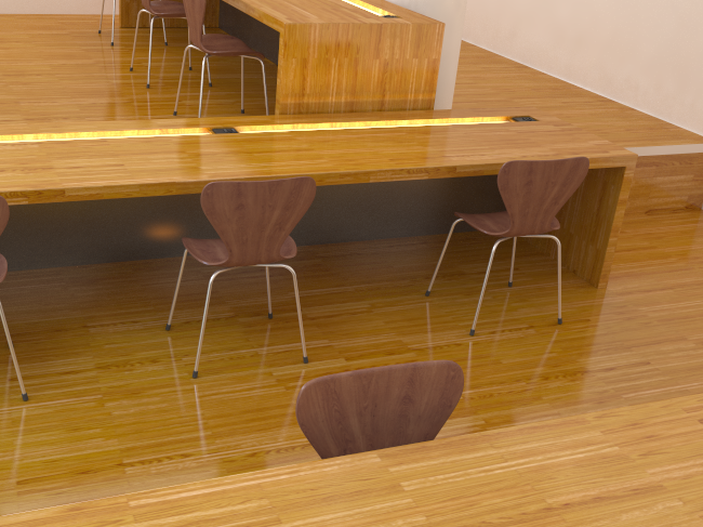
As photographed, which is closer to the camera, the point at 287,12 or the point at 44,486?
the point at 44,486

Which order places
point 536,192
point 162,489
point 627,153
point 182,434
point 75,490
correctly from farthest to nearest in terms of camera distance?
point 627,153 > point 536,192 > point 182,434 > point 75,490 > point 162,489

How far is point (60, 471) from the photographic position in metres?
2.68

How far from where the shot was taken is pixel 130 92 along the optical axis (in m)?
5.18

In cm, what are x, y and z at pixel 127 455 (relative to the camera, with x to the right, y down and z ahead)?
(-66, 57, 278)

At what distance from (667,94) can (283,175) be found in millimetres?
3064

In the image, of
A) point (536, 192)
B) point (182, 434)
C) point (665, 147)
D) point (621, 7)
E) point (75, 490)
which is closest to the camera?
point (75, 490)

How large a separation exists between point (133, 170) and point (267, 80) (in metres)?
2.54

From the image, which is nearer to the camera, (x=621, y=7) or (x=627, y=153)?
(x=627, y=153)

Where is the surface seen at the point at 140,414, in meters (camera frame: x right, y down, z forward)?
(-0.67, 0.48, 2.99)

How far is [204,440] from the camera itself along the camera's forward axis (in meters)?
2.89

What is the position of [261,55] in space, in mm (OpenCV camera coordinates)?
(-427, -974, 4553)

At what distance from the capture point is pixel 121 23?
6.80 metres

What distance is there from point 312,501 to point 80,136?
2357mm

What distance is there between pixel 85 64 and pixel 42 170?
2.68 meters

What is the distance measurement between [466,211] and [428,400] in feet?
8.95

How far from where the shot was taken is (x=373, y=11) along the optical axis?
460cm

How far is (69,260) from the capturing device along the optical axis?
395 cm

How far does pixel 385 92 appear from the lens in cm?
433

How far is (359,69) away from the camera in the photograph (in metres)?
4.23

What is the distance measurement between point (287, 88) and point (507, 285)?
1.27 meters

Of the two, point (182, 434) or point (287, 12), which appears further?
point (287, 12)

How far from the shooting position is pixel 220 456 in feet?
9.28
